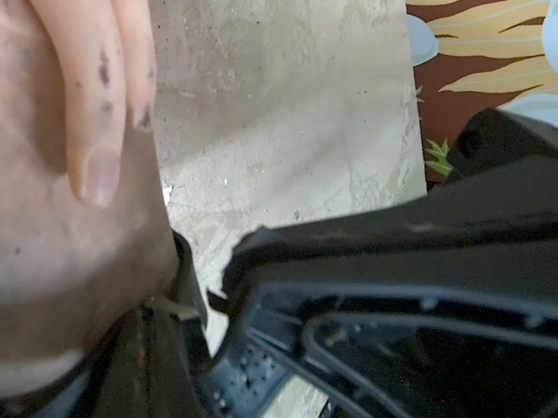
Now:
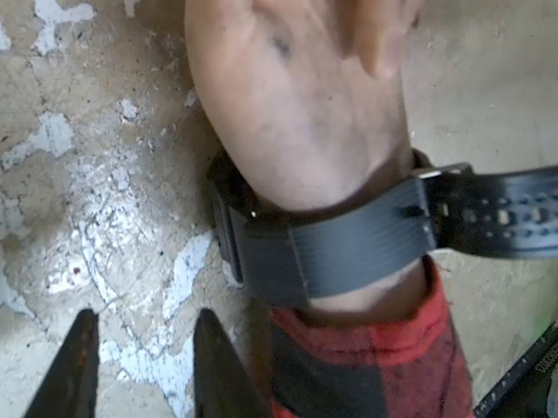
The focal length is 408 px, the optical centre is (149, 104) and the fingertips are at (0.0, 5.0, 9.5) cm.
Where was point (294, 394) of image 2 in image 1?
out of view
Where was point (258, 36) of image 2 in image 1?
out of view
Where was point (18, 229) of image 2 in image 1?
out of view
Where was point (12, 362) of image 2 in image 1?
out of view
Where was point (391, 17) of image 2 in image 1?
[93, 130]
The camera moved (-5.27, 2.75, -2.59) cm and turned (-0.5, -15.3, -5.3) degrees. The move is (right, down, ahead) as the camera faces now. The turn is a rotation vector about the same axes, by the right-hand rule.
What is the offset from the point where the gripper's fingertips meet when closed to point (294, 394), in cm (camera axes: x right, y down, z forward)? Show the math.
In image 1: out of view, so can't triangulate
Depth by eye ~ 13.8 cm
Right of the camera ~ 4.9 cm
Down from the camera ~ 9.2 cm
From the fingertips = (right, down, depth) - fingertips = (4.9, 9.2, 13.8) - (0.0, 5.0, 9.5) = (4.9, 4.2, 4.3) cm
Would closing now pinch that exact spot? no
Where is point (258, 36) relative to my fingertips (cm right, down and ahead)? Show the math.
In image 1: out of view, so can't triangulate
Depth by eye ~ 9.2 cm
Right of the camera = (x - centre x) * depth / focal length = (258 - 149) * 9.2 / 408 = 2.5 cm
Down from the camera = (y - centre y) * depth / focal length = (36 - 104) * 9.2 / 408 = -1.5 cm
From the fingertips = (right, down, depth) - fingertips = (2.5, -1.5, 9.2) - (0.0, 5.0, 9.5) = (2.5, -6.5, -0.3) cm
Would closing now pinch that exact spot? no
